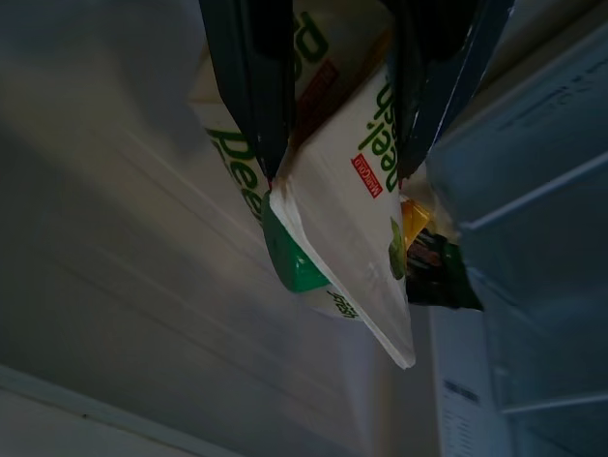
Tell me the distance between the spot at pixel (x=377, y=306) and the spot at pixel (x=525, y=108). Measure in centimetres.
Answer: 62.0
quick q: the carton @ (x=346, y=195) under 12 cm from the cam? (Y/N)
Answer: Y
Which sits closer to the camera, the spot at pixel (x=200, y=264) or the spot at pixel (x=345, y=22), in this frame?
Answer: spot at pixel (x=345, y=22)
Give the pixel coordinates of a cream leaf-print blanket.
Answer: Not visible
